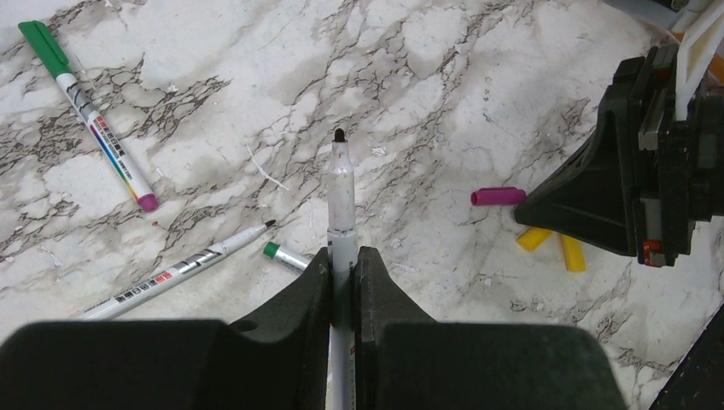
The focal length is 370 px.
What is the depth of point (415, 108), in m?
0.287
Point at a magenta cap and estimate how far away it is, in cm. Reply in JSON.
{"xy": [506, 196], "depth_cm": 27.9}
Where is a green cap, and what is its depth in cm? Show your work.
Location: (36, 32)
Endpoints: (28, 21), (63, 72)
Size in the image = √((63 − 28)² + (72 − 21)²) = 62 px
Real size ≈ 3.8 cm
Depth = focal length × real size / size in the image = 370 × 3.8 / 62 = 22.7 cm
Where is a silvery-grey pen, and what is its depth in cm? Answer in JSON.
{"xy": [340, 188], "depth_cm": 11.0}
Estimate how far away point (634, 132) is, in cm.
17.1
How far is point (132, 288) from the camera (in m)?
0.207
